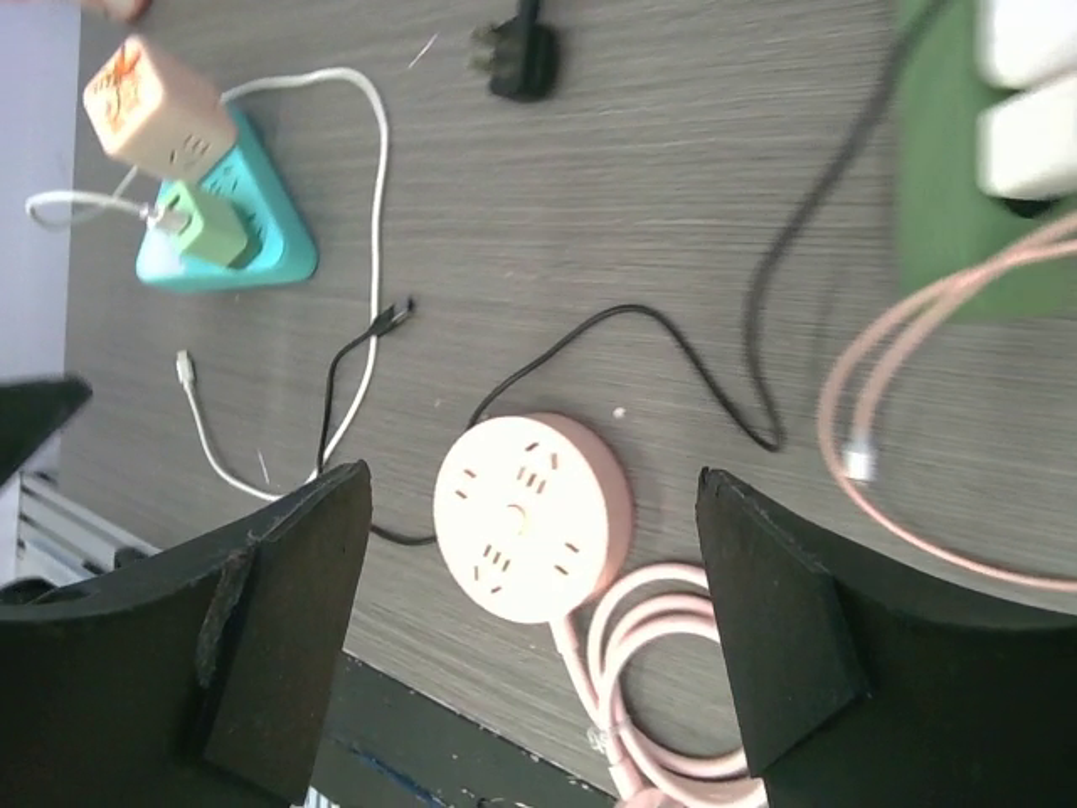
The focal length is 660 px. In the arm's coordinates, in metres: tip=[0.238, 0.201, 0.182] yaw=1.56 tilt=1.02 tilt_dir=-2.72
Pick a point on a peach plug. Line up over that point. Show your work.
Peach plug: pixel (153, 93)
Where the gripper would land: (743, 449)
Offset right in the picture ≈ -0.306 m
Offset up in the picture ≈ 0.195 m
Picture right, in the arm's axes = (cos(yaw), sin(yaw)) = (cos(1.56), sin(1.56)) = (0.011, 1.000)
Picture up, in the arm's axes = (-sin(yaw), cos(yaw)) = (-1.000, 0.011)
Move = offset right × picture right + offset up × picture up = -0.306 × (0.011, 1.000) + 0.195 × (-1.000, 0.011) = (-0.198, -0.304) m
Goal = tip + move = (0.238, 0.201) + (-0.198, -0.304) = (0.040, -0.103) m
Length of the move = √((-0.198)² + (-0.304)²) = 0.363 m
Lined up to begin with (within 0.02 m)? 0.363 ≥ 0.02, so no
